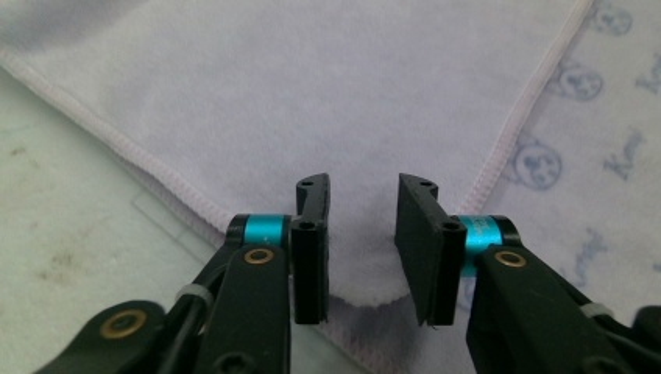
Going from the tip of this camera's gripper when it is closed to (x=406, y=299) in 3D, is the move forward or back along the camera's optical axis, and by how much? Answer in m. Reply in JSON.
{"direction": "back", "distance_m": 0.021}

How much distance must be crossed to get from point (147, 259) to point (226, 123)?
2.14 inches

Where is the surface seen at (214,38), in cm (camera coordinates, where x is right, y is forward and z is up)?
(-5.2, 15.1, 6.7)

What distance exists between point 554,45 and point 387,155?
11.2 cm

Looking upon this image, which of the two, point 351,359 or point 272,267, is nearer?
point 272,267

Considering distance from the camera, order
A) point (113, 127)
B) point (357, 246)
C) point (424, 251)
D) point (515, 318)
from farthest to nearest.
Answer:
point (113, 127) → point (357, 246) → point (424, 251) → point (515, 318)

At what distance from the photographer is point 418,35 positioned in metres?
0.163

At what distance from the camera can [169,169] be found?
0.363 feet

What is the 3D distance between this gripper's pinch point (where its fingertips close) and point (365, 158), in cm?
1.9

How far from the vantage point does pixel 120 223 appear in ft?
0.391

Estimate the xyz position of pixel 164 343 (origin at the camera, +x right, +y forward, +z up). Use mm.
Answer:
(-27, 55, -26)

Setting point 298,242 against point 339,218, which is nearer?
point 298,242

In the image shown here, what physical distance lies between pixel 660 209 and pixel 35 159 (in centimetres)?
23.7

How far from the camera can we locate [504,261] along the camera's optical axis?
0.069 m

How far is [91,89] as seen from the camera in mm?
131

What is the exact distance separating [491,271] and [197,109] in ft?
0.370

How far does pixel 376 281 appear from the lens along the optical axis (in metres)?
0.094

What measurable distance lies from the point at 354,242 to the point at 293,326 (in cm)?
3.1

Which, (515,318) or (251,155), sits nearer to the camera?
(515,318)

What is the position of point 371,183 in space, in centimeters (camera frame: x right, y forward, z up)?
(1.4, 11.4, 0.1)

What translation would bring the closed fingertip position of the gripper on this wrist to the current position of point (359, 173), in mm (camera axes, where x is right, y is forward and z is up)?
(0, 3, 12)

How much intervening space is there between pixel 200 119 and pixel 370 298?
88 millimetres

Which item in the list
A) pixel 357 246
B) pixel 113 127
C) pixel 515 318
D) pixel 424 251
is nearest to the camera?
pixel 515 318

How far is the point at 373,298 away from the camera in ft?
0.304

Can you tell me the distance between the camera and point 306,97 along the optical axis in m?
0.137

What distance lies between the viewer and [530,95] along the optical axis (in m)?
0.142

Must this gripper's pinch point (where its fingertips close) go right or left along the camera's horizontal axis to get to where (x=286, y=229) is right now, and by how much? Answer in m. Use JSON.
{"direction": "left", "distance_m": 0.020}
